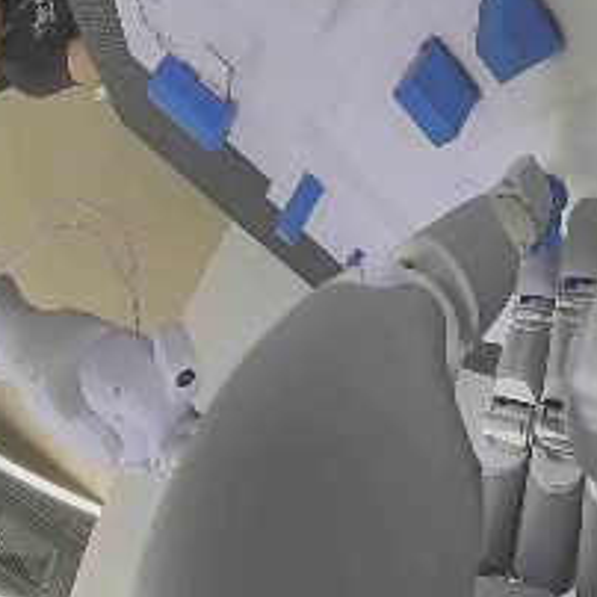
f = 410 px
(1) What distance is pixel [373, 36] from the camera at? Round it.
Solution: 13 centimeters
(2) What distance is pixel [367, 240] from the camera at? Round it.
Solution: 29 centimeters
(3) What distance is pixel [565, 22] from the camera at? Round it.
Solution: 7 centimeters
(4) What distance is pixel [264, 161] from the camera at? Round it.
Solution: 34 centimeters
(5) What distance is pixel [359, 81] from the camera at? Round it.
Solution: 16 centimeters
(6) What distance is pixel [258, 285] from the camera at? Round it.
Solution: 193 centimeters
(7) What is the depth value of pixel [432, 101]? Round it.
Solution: 11 centimeters
